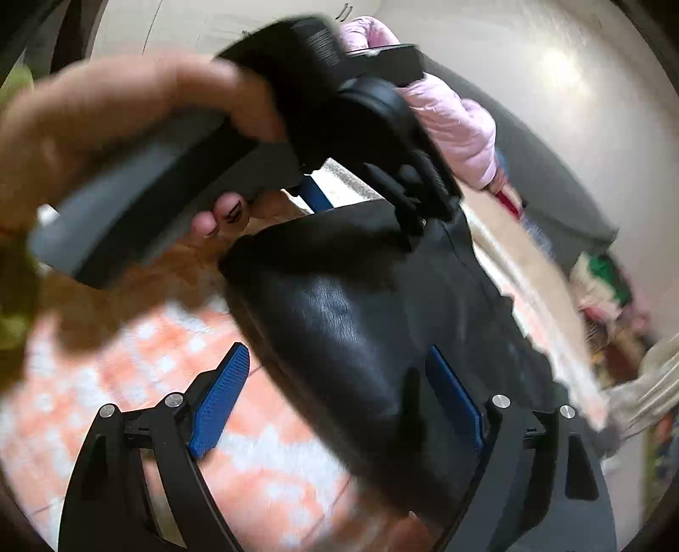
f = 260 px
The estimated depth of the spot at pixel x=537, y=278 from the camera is 657 mm.
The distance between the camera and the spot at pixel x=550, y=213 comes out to 1336 mm.
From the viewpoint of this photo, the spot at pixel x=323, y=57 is 63 mm away.
